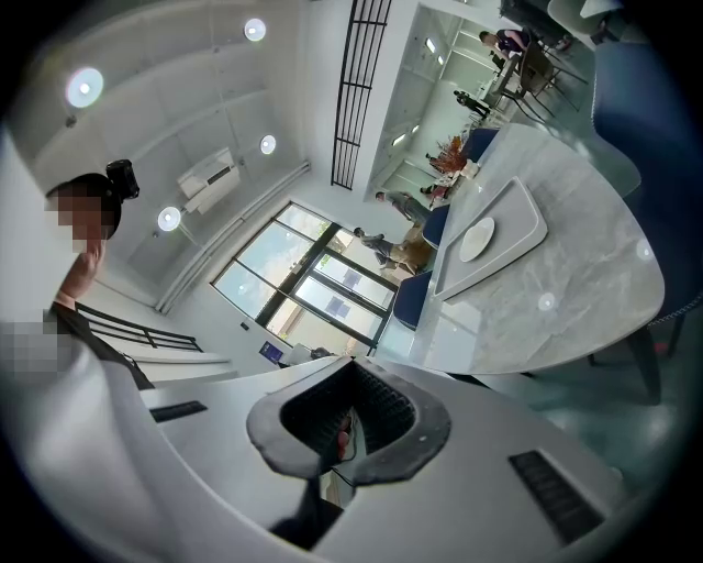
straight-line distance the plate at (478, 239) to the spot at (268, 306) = 403cm
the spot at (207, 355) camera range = 224cm
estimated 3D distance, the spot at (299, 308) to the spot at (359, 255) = 208cm
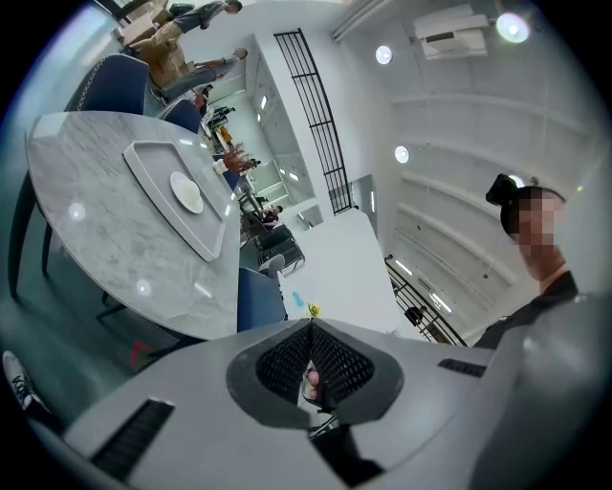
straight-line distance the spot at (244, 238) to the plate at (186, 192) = 293cm
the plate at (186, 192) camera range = 38cm
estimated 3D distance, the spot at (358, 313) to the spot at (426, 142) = 501cm
